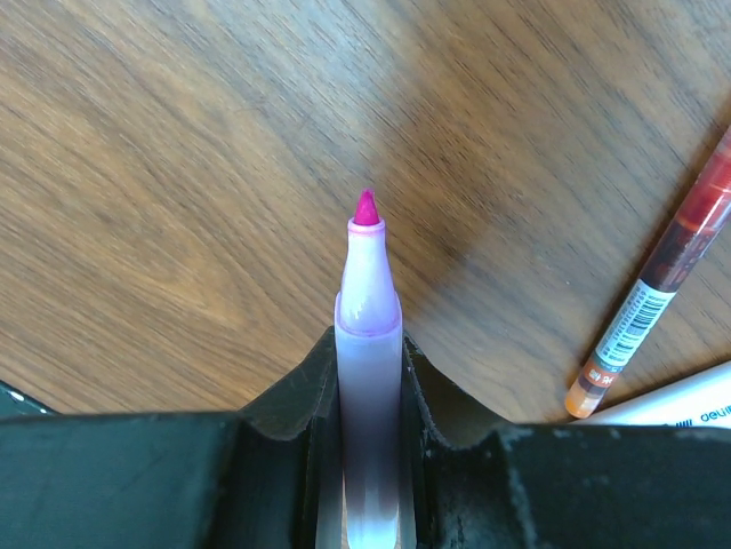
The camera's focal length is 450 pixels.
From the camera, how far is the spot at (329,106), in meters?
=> 0.112
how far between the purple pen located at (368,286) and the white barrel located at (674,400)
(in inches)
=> 4.5
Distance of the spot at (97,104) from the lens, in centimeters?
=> 12.5
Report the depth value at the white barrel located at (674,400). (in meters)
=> 0.141
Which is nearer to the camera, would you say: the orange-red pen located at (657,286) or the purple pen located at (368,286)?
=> purple pen
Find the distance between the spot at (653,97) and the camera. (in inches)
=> 3.8
